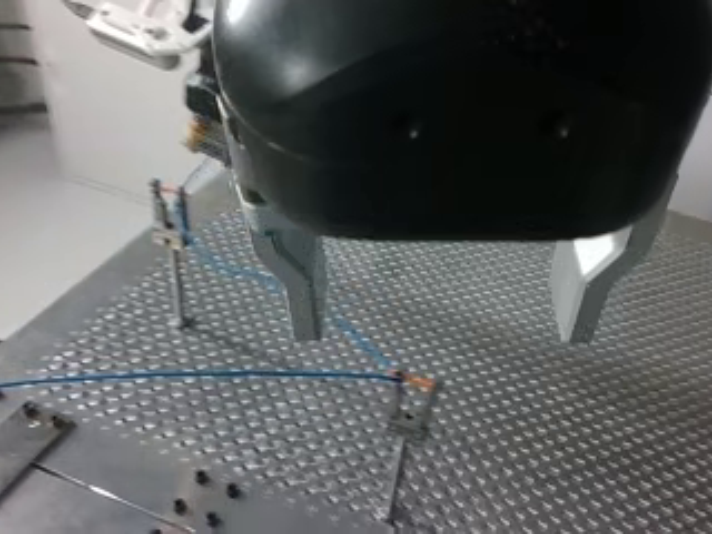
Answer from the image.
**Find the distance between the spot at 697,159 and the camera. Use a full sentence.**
The range from the camera to the spot at 697,159 is 127.3 centimeters.

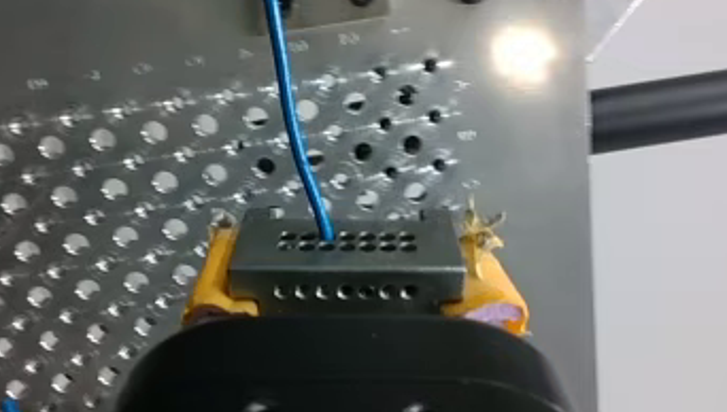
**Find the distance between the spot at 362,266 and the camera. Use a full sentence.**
The range from the camera to the spot at 362,266 is 11.9 centimeters.

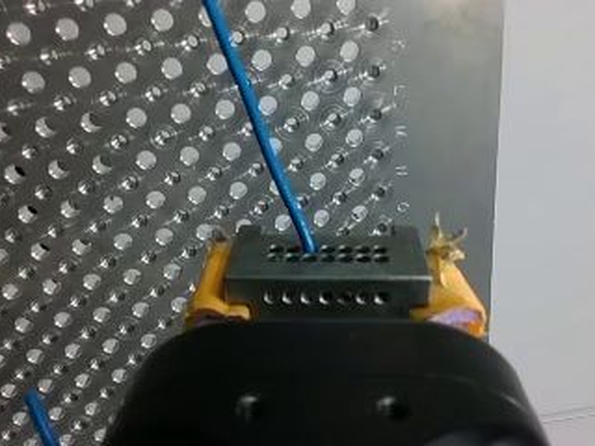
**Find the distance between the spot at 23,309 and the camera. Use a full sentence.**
The range from the camera to the spot at 23,309 is 32.7 centimeters.

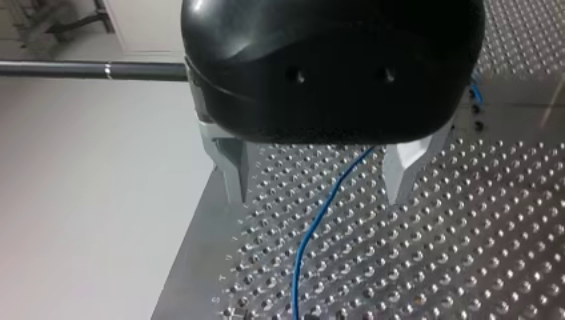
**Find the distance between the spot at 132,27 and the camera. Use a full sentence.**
The range from the camera to the spot at 132,27 is 185.9 centimeters.

